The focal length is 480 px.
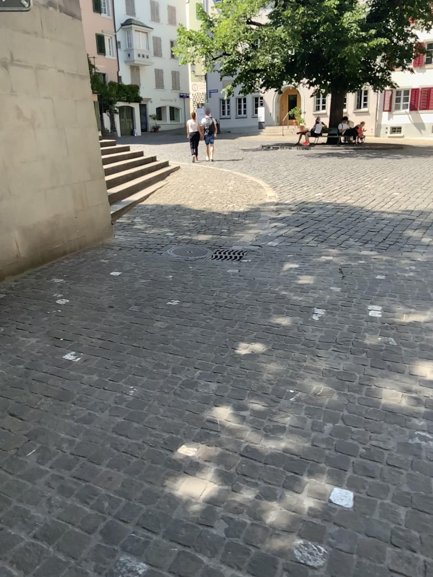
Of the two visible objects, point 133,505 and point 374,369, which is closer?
point 133,505

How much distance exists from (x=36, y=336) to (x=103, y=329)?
45 centimetres

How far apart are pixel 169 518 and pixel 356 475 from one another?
78 cm

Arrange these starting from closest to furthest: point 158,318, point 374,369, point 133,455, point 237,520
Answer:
1. point 237,520
2. point 133,455
3. point 374,369
4. point 158,318

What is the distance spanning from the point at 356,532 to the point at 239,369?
124cm

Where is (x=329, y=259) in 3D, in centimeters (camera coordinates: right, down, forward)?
(113, -28, 484)

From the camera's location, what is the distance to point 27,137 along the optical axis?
4.68 metres

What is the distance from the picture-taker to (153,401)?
249cm

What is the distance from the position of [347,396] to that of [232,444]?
0.74 meters

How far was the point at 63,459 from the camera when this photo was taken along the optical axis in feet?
6.72

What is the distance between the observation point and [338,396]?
2539 mm

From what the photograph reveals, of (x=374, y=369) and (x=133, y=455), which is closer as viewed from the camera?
(x=133, y=455)

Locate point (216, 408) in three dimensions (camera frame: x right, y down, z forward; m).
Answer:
(0.00, 0.62, 2.44)

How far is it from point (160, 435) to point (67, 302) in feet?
6.46

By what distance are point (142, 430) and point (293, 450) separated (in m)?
0.70

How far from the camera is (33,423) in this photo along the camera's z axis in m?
2.29

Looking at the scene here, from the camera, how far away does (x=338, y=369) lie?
2.81 metres

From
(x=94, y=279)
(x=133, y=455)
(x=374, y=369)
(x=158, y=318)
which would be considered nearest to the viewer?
(x=133, y=455)

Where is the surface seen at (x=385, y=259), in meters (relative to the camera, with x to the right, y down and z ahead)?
(1.70, -0.28, 4.86)

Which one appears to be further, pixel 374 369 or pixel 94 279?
pixel 94 279

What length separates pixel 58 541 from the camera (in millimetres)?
1649

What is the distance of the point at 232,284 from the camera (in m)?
4.23

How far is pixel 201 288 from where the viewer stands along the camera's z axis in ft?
13.6
